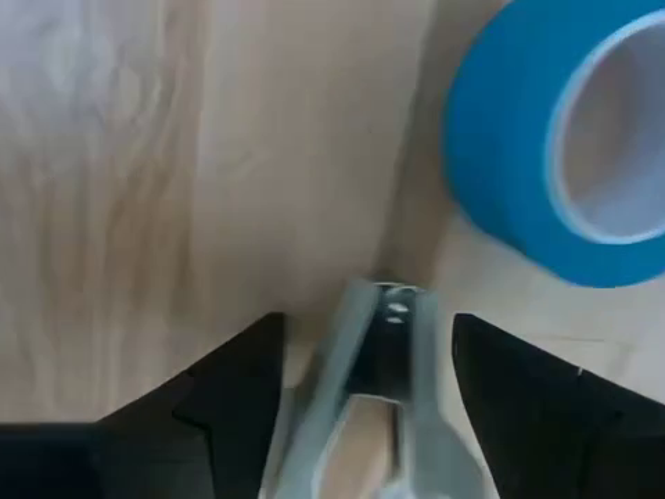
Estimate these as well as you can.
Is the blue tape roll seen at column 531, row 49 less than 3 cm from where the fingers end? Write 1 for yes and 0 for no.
0
